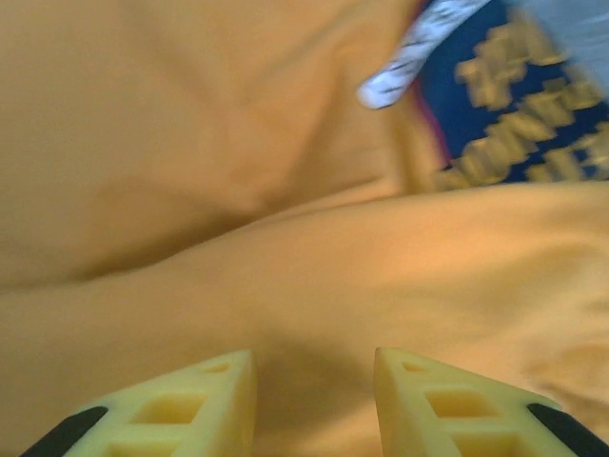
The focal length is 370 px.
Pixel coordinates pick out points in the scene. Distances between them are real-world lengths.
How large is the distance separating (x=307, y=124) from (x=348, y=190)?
0.133 feet

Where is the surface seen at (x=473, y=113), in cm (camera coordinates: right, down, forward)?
(7.7, -5.4, 17.4)

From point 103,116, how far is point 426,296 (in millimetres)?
156

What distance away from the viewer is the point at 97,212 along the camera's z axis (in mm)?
147

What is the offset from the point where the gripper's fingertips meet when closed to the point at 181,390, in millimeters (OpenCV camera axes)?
(-26, -4, -22)

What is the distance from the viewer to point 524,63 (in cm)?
17.8

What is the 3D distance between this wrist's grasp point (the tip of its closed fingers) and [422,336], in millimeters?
58

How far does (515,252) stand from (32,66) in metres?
0.221

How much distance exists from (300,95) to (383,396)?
14.0cm

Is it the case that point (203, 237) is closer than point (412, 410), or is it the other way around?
point (412, 410)

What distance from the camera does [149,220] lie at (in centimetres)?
14.9

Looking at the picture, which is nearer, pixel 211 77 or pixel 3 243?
pixel 3 243

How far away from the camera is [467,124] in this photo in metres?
0.173

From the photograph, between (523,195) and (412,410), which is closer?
(412,410)

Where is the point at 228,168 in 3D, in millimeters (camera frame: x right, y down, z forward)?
(-35, -26, 162)

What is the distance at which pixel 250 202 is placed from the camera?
161 mm

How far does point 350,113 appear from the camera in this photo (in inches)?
7.02

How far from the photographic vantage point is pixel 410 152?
16.9 centimetres

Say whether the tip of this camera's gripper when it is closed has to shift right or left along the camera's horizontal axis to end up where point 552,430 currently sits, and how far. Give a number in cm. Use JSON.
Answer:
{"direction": "right", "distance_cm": 3.5}

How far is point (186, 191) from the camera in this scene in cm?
15.4

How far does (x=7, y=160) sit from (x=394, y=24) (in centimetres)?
18.8

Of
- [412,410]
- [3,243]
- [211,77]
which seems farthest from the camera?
[211,77]

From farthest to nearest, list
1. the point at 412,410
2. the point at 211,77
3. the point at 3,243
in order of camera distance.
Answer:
the point at 211,77
the point at 3,243
the point at 412,410

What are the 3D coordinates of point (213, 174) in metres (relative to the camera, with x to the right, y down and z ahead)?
(-0.041, -0.023, 0.159)

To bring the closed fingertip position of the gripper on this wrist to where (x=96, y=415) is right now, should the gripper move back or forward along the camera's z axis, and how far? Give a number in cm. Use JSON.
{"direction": "back", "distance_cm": 3.1}

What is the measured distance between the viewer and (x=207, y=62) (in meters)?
0.177
